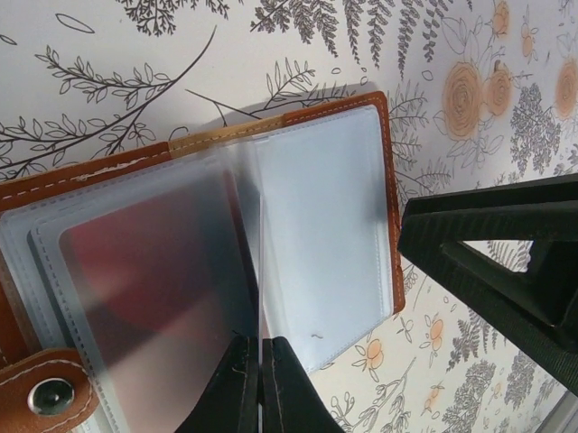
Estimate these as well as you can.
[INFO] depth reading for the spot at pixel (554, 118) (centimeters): 29.8
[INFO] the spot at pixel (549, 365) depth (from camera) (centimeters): 13.8
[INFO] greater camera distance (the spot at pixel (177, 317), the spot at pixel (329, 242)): spot at pixel (329, 242)
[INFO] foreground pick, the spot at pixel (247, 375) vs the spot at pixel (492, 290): spot at pixel (247, 375)
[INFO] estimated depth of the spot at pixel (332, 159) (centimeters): 14.7
